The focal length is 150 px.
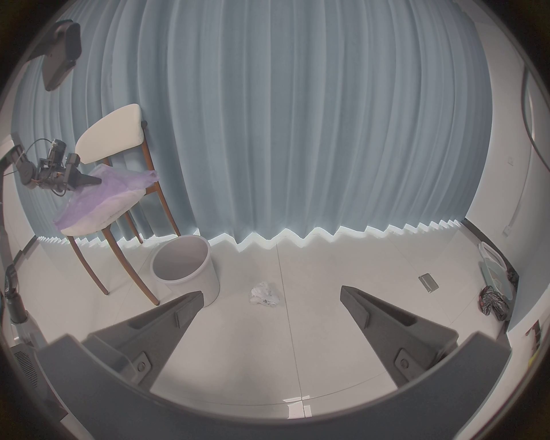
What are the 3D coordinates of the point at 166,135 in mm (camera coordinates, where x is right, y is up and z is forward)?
(-497, 388, 526)

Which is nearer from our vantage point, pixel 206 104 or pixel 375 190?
pixel 206 104

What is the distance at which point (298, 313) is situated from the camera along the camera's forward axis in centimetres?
51.9

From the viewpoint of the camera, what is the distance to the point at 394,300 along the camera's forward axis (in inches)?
20.10

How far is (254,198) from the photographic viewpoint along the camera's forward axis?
0.746 meters

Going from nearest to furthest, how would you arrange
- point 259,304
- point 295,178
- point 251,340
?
point 251,340 < point 259,304 < point 295,178

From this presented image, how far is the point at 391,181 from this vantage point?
69.0 cm

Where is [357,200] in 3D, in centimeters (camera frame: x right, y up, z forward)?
(47.1, 11.2, 77.6)

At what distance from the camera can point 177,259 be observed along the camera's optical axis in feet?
1.827

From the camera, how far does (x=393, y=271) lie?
0.632m

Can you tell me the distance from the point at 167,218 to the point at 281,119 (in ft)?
2.602

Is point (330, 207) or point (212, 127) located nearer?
point (212, 127)

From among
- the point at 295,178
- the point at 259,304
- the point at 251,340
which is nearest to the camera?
the point at 251,340

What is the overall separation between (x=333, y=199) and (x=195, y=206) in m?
0.720

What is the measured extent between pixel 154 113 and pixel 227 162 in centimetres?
40.8

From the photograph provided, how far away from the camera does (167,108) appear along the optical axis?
456 millimetres

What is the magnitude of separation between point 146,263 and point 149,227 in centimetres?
25.3

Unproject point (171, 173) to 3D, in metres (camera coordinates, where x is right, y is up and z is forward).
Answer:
(-0.510, 0.234, 0.627)

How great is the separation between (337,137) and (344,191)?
0.266 meters

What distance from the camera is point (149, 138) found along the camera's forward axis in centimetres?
47.6

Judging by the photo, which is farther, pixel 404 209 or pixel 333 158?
pixel 404 209

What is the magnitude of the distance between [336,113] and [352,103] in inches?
3.57

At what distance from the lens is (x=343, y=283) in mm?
627
